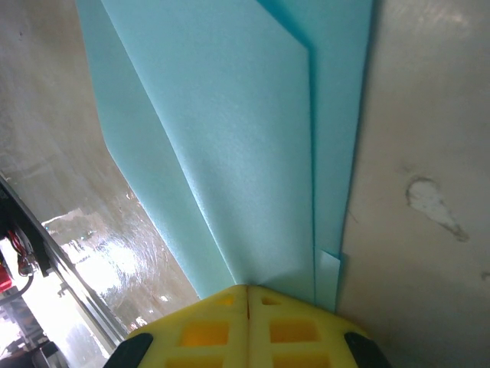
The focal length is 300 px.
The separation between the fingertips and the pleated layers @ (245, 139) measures 53 mm.
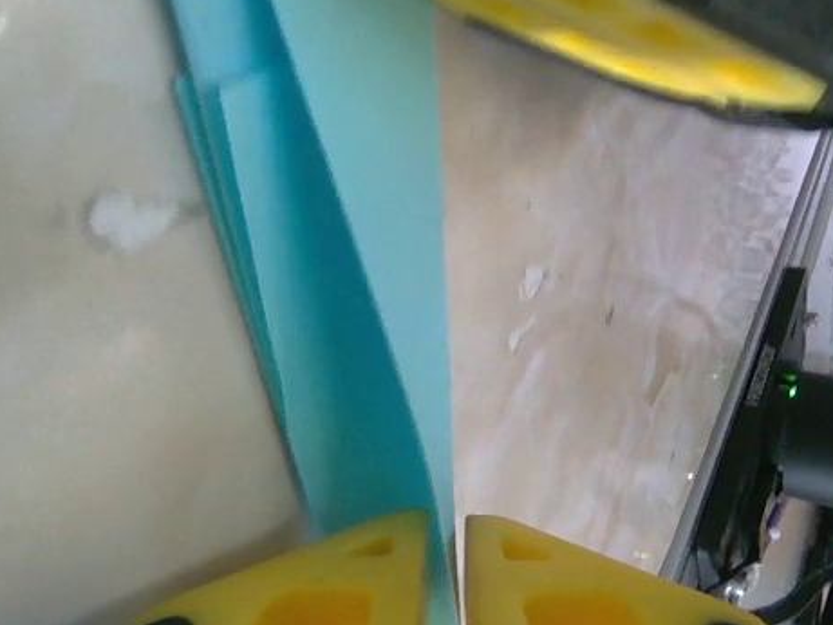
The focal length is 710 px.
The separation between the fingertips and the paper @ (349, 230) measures 44 mm.
